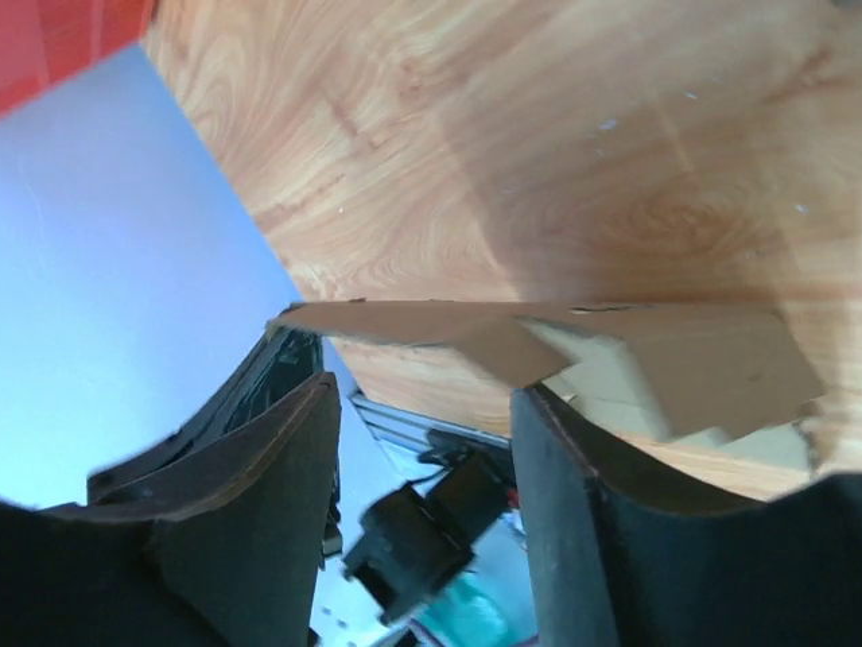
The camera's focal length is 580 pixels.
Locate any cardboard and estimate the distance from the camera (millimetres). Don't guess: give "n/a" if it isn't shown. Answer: (670,357), 186 millimetres
